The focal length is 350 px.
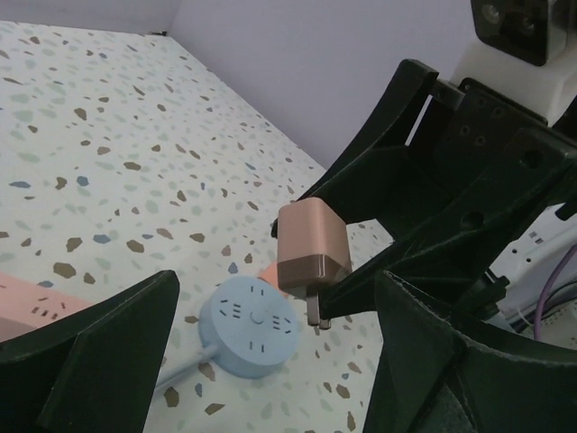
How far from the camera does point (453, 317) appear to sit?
91 millimetres

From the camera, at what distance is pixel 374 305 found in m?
0.173

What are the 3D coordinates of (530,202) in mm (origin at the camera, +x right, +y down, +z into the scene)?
(98, -7, 144)

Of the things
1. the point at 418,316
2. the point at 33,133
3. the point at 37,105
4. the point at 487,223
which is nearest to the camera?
the point at 418,316

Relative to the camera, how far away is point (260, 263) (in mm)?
455

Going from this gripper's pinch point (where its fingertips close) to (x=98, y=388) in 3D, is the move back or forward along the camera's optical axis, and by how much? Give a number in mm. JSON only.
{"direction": "back", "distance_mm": 62}

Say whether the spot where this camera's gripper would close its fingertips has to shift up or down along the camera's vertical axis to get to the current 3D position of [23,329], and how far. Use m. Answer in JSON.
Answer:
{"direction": "down", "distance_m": 0.048}

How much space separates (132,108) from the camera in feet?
1.726

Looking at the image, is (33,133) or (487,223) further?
(33,133)

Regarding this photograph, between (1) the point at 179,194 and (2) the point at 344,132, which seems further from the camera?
(2) the point at 344,132

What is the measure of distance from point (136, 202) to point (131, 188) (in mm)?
22

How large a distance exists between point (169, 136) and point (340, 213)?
0.404 metres

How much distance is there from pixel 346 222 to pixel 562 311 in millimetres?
731

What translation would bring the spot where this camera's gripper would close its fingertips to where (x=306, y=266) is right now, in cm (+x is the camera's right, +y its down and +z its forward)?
(1.4, -0.3, 1.3)

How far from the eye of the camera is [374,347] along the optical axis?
46.8 cm

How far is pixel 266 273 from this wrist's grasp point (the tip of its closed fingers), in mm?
267

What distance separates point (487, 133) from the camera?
0.548ft

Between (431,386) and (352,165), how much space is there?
0.422ft

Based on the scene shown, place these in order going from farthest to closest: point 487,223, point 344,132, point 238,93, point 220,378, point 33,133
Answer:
1. point 238,93
2. point 344,132
3. point 33,133
4. point 220,378
5. point 487,223

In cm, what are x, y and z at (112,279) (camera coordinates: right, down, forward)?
(-17.0, 5.6, 32.6)

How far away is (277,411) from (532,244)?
1.195ft

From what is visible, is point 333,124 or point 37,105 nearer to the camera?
point 37,105

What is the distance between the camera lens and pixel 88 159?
41.0 centimetres

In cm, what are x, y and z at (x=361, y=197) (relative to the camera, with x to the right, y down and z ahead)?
(4.1, -1.4, 21.5)

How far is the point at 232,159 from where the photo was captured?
590 mm

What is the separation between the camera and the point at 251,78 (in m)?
0.798

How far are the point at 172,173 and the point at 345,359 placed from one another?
330 mm
